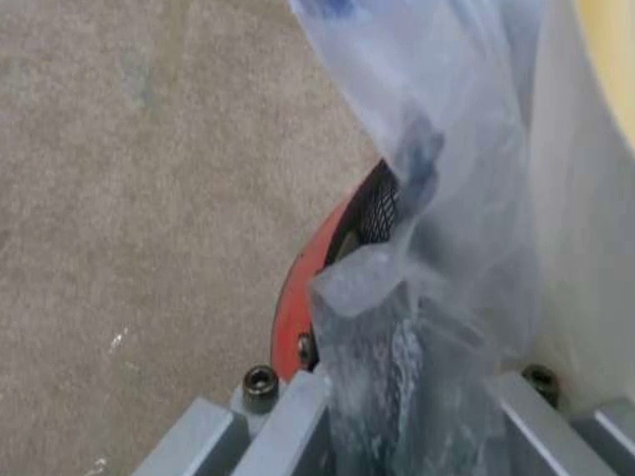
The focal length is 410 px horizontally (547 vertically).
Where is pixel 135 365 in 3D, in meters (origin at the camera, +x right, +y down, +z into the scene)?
(-0.188, 0.100, 0.426)

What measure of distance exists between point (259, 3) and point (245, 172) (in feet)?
0.964

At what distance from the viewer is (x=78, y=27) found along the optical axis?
0.595 meters

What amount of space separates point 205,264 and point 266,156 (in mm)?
159

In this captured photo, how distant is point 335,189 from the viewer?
59.8 cm

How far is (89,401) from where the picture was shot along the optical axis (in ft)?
1.315

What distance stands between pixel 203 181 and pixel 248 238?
0.085 m

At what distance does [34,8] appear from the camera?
589 millimetres

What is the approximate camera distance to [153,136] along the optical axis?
55.1 centimetres

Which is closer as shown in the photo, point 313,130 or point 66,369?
point 66,369

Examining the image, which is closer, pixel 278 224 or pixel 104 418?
pixel 104 418

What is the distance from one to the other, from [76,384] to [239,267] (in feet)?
0.630

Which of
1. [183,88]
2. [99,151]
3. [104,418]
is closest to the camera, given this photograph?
[104,418]

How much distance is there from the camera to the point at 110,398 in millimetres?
407

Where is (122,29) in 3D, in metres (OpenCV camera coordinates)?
(-0.285, -0.229, 0.616)

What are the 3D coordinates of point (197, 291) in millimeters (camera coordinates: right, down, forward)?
(-138, 47, 477)

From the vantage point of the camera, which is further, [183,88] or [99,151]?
[183,88]

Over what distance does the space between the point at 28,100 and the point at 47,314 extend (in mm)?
227

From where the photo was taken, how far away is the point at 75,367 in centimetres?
41.0

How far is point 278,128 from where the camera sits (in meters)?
0.619

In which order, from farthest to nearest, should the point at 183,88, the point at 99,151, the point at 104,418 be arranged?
the point at 183,88, the point at 99,151, the point at 104,418

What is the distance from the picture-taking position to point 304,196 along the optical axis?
0.578 m

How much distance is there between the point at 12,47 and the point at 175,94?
204 mm
